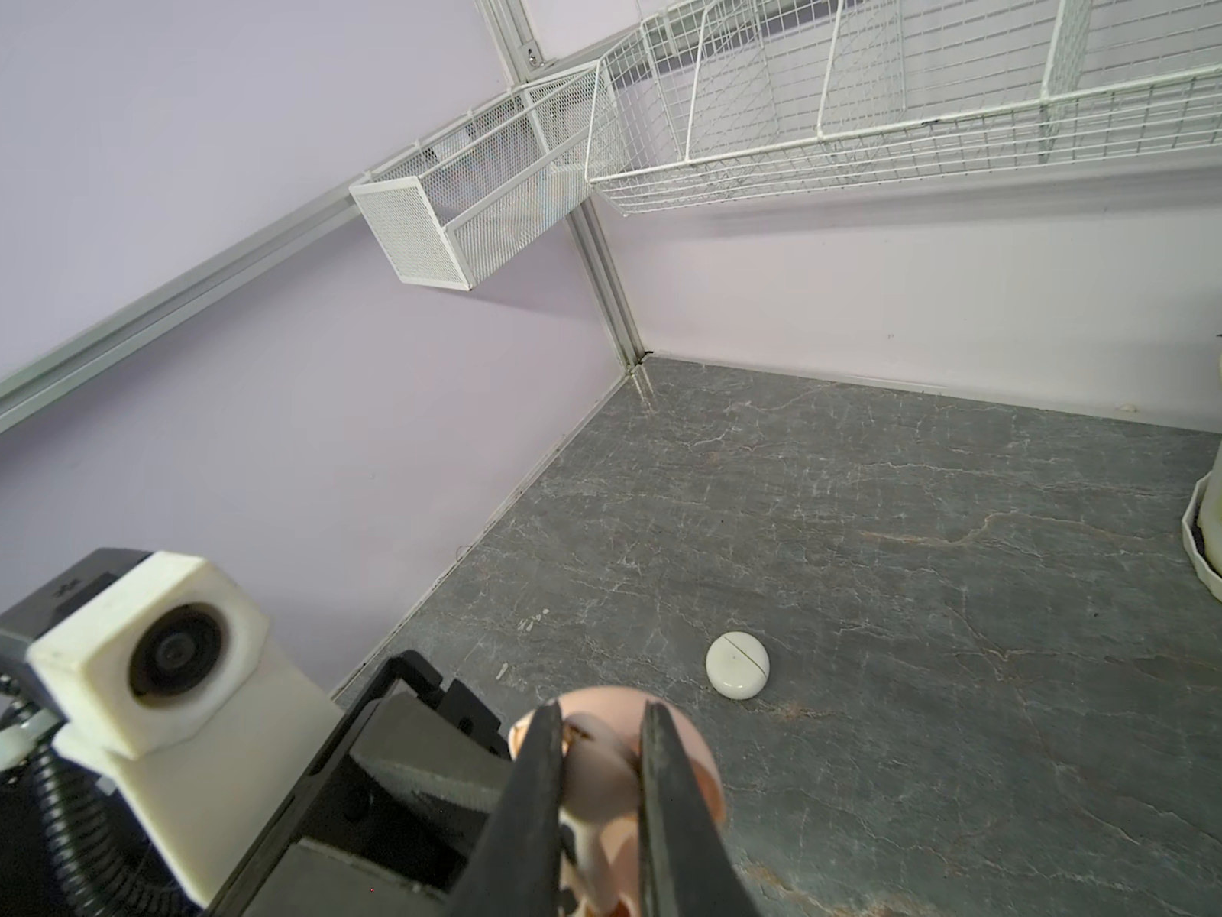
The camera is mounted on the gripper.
* **the closed white round case width estimate:** 50mm.
* **lens-to-closed white round case distance:** 409mm.
